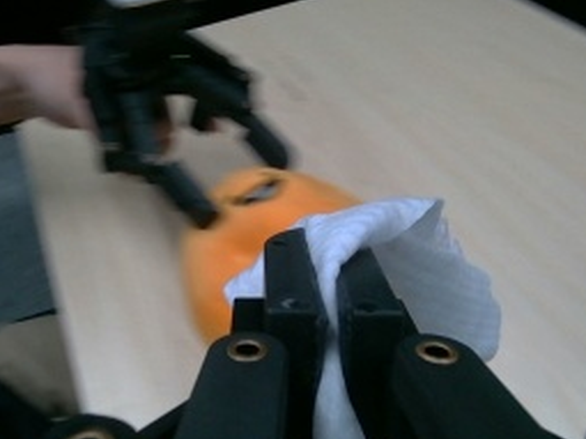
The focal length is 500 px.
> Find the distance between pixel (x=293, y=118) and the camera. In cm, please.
Pixel (x=293, y=118) sits about 47.6 centimetres away.
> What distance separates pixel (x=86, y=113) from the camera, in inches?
It's roughly 10.8 inches from the lens.
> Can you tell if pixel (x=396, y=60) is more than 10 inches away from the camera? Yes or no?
Yes.
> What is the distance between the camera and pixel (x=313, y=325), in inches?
Its depth is about 3.0 inches.
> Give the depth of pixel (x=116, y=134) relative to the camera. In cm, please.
I'd say 26.6 centimetres.
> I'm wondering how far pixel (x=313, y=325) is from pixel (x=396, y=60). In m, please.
Best guess: 0.513 metres.
